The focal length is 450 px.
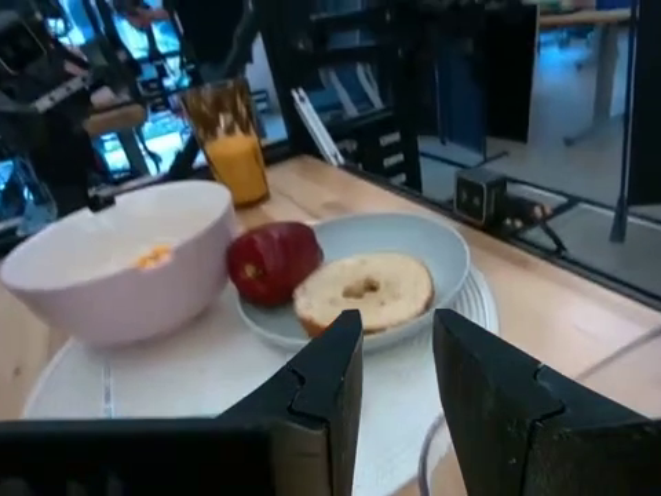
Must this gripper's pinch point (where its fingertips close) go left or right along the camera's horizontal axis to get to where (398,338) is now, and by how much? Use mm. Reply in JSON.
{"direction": "right", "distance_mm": 31}

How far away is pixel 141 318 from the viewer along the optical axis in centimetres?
33.9

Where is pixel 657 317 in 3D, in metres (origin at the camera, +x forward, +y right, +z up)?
(0.282, 0.218, -0.046)

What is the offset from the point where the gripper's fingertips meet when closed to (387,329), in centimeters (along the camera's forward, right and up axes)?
(19.1, 2.2, -3.5)

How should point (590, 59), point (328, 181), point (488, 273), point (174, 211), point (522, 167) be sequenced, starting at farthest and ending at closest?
point (590, 59) > point (522, 167) > point (328, 181) > point (174, 211) > point (488, 273)

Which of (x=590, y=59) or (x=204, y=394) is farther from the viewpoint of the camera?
(x=590, y=59)

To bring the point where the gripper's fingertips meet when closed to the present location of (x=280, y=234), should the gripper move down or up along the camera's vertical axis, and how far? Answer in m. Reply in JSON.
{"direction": "up", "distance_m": 0.031}

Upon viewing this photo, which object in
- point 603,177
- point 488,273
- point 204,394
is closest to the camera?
point 204,394

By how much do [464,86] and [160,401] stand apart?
335.6 cm

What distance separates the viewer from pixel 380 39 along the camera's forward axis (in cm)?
85.3

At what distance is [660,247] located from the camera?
182.3 cm

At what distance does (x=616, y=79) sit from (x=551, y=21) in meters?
0.628

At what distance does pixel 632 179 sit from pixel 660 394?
2.097m

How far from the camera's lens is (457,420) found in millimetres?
86

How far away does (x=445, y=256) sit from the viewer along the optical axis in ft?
1.247

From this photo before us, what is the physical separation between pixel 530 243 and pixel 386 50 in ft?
1.924

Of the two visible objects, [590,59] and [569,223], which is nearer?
[569,223]

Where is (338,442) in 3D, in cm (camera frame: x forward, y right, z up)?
(6.7, 0.1, -2.9)

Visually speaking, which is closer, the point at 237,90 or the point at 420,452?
the point at 420,452

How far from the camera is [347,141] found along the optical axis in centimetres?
84.3

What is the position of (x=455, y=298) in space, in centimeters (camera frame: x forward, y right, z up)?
(32.6, 9.3, -3.7)

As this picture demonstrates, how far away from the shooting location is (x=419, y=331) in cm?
31.5

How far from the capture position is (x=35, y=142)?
1.580 feet

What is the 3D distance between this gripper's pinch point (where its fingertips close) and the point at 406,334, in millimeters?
205

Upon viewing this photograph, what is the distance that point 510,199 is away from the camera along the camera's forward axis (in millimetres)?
413

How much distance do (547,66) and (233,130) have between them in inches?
146.65

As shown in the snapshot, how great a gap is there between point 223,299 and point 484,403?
0.375 meters
